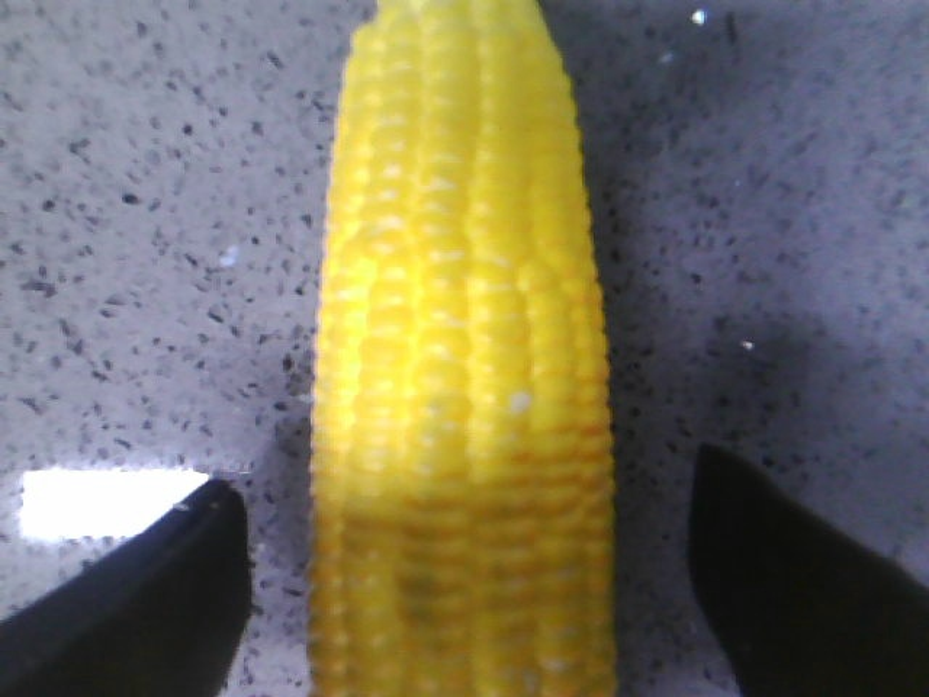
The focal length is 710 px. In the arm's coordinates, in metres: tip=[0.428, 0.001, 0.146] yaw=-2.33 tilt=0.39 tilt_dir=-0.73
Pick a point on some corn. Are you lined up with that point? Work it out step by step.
Corn: at (462, 463)
Spot straight below the gripper: (478, 527)
Error right in the image ≈ -0.001 m
Error up in the image ≈ 0.014 m
Image right, in the arm's axes = (cos(yaw), sin(yaw)) = (cos(-2.33), sin(-2.33)) = (-0.688, -0.725)
Image up, in the arm's axes = (-sin(yaw), cos(yaw)) = (0.725, -0.688)
Move = error right × image right + error up × image up = -0.001 × (-0.688, -0.725) + 0.014 × (0.725, -0.688) = (0.011, -0.009) m
Goal = tip + move = (0.428, 0.001) + (0.011, -0.009) = (0.439, -0.008) m
Distance to move = √(0.011² + (-0.009)²) = 0.014 m
Lined up (within 0.02 m)? 0.014 < 0.02, so yes
